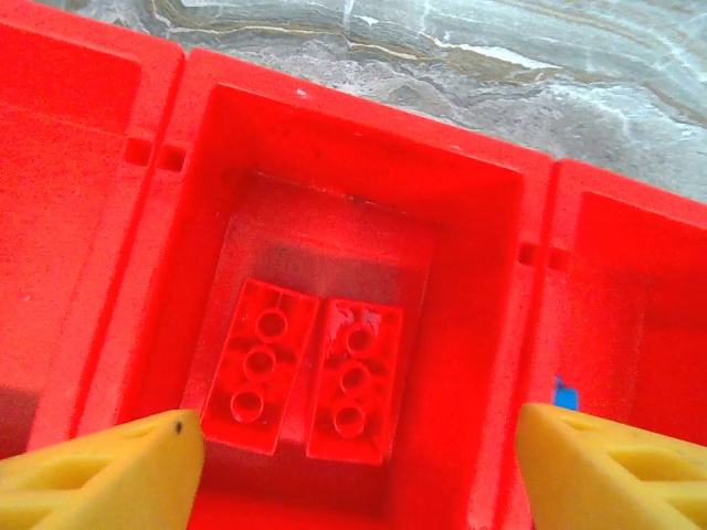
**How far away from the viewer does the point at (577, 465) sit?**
69 mm

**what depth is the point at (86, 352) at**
113 mm

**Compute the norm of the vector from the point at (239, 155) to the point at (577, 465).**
154 mm

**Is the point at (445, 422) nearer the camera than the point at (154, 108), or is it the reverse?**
The point at (154, 108)

